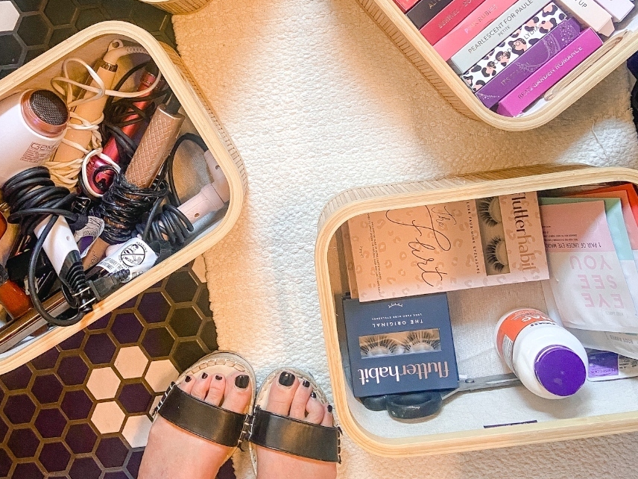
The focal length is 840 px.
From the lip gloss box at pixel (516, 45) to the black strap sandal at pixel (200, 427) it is 39.9 centimeters.
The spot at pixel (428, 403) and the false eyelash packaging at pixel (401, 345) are 4.8 centimeters apart.
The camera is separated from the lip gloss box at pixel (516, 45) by 64.4 centimeters.
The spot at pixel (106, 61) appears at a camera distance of 68.0 centimeters.
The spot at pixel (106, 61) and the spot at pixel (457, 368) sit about 37.3 centimeters from each other.
